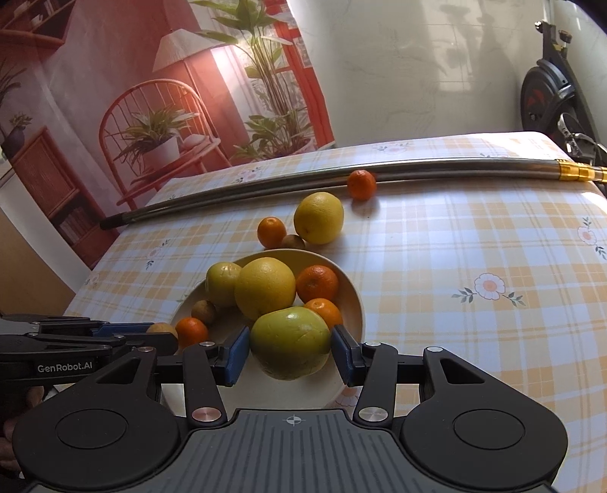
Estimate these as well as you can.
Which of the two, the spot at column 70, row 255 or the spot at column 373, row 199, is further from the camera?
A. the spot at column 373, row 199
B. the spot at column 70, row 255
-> B
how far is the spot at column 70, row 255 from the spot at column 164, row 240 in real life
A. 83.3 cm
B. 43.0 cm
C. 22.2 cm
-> A
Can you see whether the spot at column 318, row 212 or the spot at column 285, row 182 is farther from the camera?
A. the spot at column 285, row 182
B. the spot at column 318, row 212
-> A
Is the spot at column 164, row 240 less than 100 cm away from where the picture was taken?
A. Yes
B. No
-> A
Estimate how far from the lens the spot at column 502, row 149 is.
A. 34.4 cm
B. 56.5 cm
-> A
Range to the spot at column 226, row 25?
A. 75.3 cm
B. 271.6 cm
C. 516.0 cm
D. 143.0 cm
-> A
